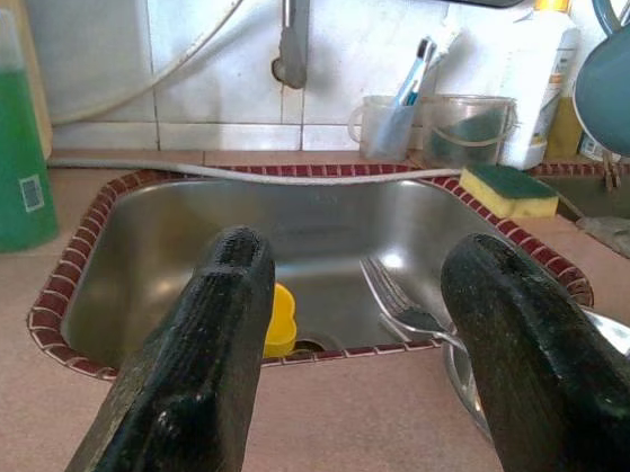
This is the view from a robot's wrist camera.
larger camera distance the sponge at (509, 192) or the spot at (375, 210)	spot at (375, 210)
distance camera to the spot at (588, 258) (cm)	41.1
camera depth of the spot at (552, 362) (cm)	6.3
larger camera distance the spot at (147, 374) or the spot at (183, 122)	spot at (183, 122)
